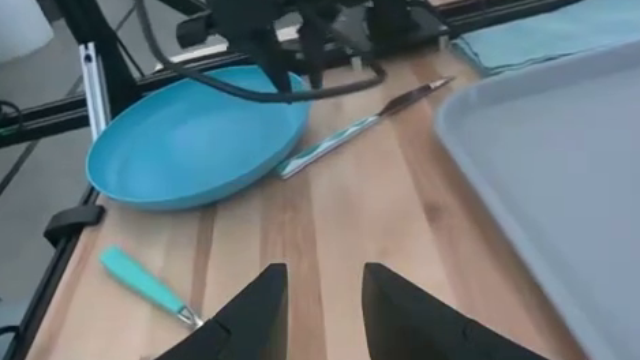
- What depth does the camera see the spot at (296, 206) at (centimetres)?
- Estimated at 39.8 cm.
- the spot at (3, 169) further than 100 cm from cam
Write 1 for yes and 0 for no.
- 1
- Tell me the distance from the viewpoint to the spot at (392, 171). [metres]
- The depth is 0.409 m.
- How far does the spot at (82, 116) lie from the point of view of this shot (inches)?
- The spot at (82, 116) sits about 24.2 in away.
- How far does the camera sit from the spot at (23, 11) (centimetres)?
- Approximately 348.6 cm.
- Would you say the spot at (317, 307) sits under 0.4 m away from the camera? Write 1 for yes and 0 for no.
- 1
